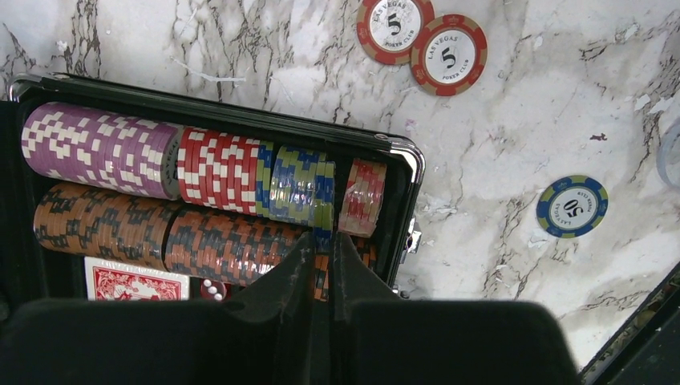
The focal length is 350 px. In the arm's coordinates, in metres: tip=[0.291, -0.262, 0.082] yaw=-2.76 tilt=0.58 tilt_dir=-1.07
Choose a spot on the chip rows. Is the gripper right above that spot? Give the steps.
Chip rows: at (216, 173)
Going straight down, the gripper lands at: (331, 222)
Error right in the picture ≈ -0.053 m
Error up in the picture ≈ 0.023 m
Picture right, in the arm's axes = (cos(yaw), sin(yaw)) = (cos(-2.76), sin(-2.76)) = (-0.928, -0.372)
Picture up, in the arm's axes = (-sin(yaw), cos(yaw)) = (0.372, -0.928)
Move = error right × picture right + error up × picture up = -0.053 × (-0.928, -0.372) + 0.023 × (0.372, -0.928) = (0.058, -0.002) m
New position = tip + move = (0.291, -0.262) + (0.058, -0.002) = (0.349, -0.264) m
Distance to move = √(0.058² + (-0.002)²) = 0.058 m
Lined up (within 0.02 m)? 0.058 ≥ 0.02, so no
